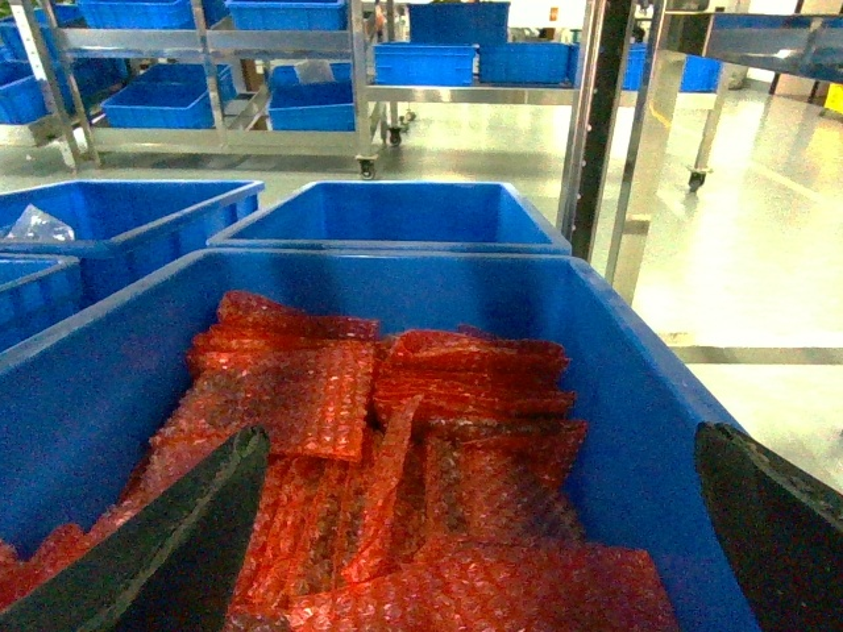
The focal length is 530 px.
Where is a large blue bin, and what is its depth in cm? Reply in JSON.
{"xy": [373, 216], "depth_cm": 93.3}
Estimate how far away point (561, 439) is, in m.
0.380
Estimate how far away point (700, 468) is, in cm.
10.1
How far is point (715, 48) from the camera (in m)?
0.568
